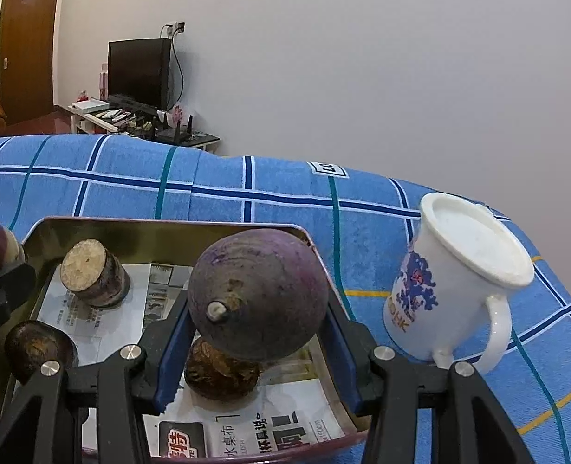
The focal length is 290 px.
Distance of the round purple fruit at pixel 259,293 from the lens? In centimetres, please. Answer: 8.3
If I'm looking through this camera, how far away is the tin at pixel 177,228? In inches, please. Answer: 7.3
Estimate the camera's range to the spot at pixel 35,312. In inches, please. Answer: 5.2
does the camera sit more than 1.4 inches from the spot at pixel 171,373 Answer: yes
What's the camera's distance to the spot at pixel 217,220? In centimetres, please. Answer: 22.7
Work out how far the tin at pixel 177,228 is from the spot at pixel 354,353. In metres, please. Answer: 0.148
